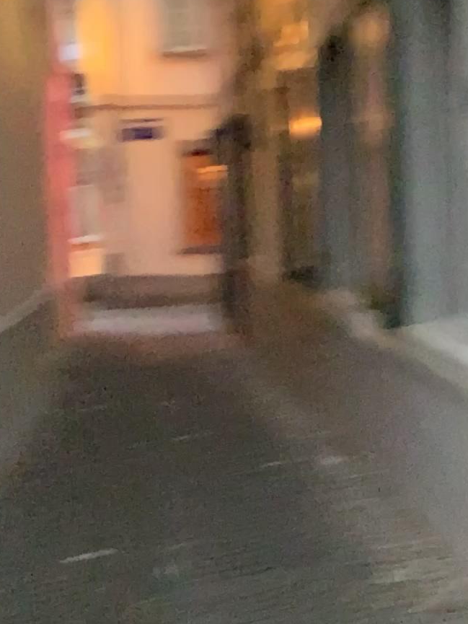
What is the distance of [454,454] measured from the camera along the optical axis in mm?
3773

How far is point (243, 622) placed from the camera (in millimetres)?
3845

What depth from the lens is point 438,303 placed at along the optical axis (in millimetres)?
4097

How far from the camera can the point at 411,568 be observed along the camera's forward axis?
417 cm

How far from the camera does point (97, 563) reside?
4.56 meters

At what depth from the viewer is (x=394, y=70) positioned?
4.75 metres

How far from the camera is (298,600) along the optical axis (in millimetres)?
4015
